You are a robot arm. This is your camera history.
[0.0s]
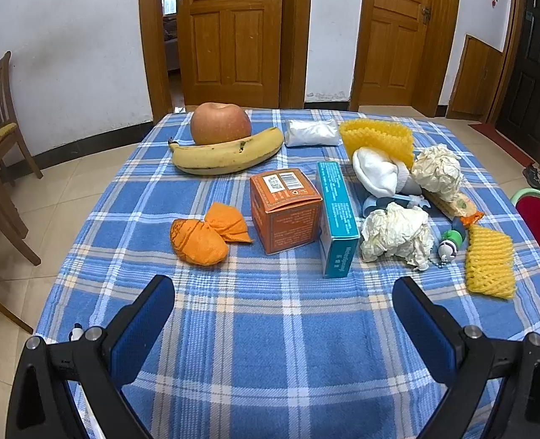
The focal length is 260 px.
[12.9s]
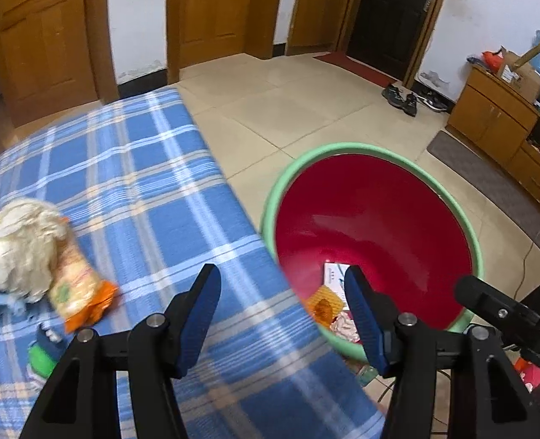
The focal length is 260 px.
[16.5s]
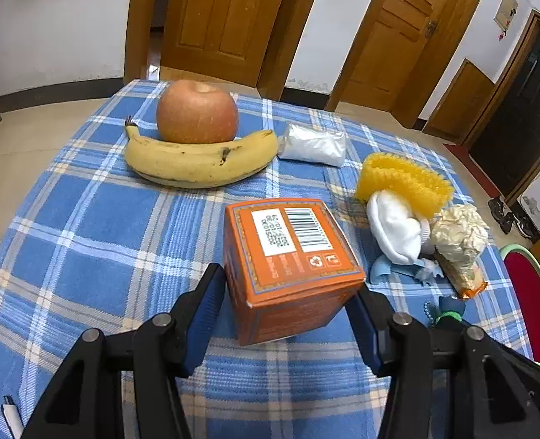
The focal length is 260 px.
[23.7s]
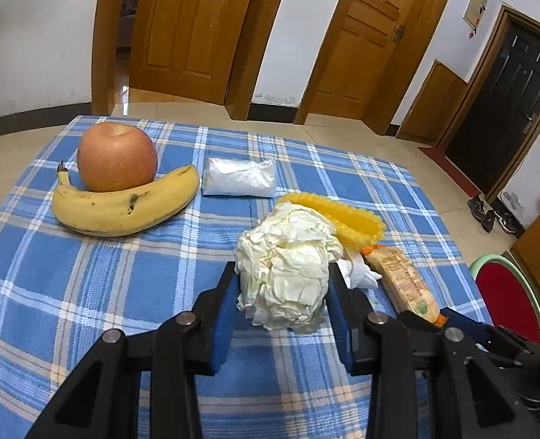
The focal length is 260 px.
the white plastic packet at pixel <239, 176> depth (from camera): 234 millimeters.
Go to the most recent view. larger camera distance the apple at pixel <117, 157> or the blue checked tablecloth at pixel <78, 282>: The apple.
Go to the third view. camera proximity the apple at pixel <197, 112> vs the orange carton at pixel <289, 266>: The orange carton.
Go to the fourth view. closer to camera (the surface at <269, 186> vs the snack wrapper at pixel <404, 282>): The snack wrapper at pixel <404, 282>.
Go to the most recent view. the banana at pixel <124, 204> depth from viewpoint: 168 millimeters.
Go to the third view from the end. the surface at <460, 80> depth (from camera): 1551 millimeters.
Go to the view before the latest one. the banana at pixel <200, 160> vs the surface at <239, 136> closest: The banana at pixel <200, 160>.
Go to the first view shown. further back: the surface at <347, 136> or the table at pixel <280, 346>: The surface at <347, 136>.
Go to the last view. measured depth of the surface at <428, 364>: 62 millimeters.
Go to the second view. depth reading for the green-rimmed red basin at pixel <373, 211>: 361 millimeters.
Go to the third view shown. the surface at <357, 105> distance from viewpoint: 1961 millimeters.
